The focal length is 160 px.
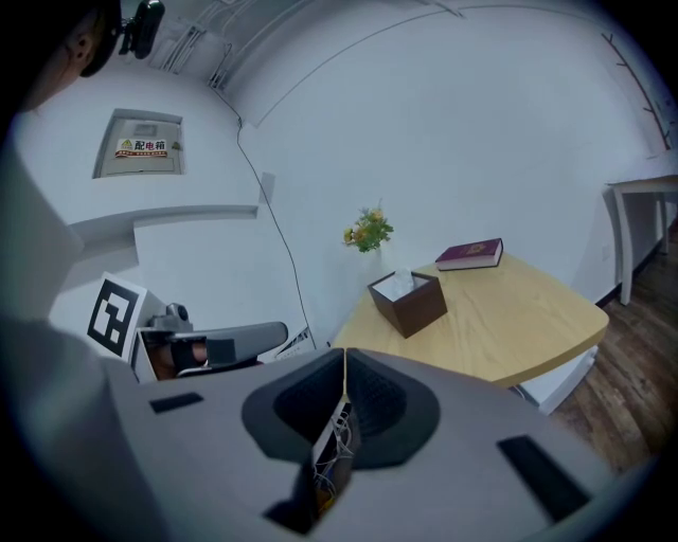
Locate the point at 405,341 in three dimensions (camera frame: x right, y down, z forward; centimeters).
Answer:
(14.3, 16.1, 32.6)

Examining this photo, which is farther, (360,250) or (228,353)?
(360,250)

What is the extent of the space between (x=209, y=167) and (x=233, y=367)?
1125mm

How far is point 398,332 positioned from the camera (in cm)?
36.6

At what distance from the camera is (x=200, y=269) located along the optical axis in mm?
621

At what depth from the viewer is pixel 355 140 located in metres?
0.682

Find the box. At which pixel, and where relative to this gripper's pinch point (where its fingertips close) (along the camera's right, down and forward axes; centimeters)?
(408, 303), offset (15.1, 1.9, 21.7)

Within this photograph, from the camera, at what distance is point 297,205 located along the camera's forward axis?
920 millimetres

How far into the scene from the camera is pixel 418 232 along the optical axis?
0.680 m

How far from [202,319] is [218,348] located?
0.718m

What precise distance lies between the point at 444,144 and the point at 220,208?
1.164 metres

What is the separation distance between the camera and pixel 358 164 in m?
0.713

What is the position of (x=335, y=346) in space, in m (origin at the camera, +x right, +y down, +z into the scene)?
(-0.017, 0.225, 0.439)

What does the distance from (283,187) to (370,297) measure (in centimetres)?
85.7

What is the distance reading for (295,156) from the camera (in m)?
0.844

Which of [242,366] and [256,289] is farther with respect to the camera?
[256,289]

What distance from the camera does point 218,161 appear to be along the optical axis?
0.741 metres

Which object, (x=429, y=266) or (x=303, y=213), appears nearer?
(x=429, y=266)
